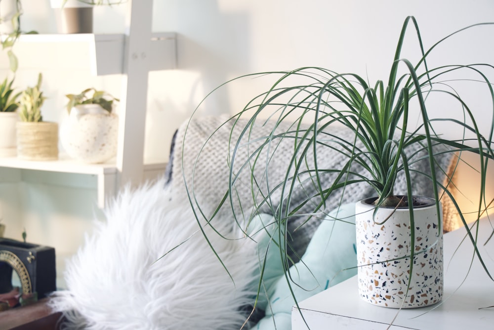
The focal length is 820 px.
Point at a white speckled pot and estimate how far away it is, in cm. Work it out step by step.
Location: (396, 255)
Opposite edges: (390, 208), (409, 307)
Size in pixels = sqrt((409 - 390)^2 + (307 - 208)^2) = 101 px
Actual size ≈ 16.0 cm
Depth = focal length * actual size / size in pixels = 820 * 16.0 / 101 = 129.9 cm
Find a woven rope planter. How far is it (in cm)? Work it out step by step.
Location: (37, 141)
Opposite edges: (17, 137), (58, 144)
Size in pixels = sqrt((58 - 17)^2 + (144 - 137)^2) = 42 px
Actual size ≈ 11.4 cm
Depth = focal length * actual size / size in pixels = 820 * 11.4 / 42 = 222.6 cm
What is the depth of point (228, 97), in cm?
224.1
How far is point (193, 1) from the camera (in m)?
2.272
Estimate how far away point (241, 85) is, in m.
2.209
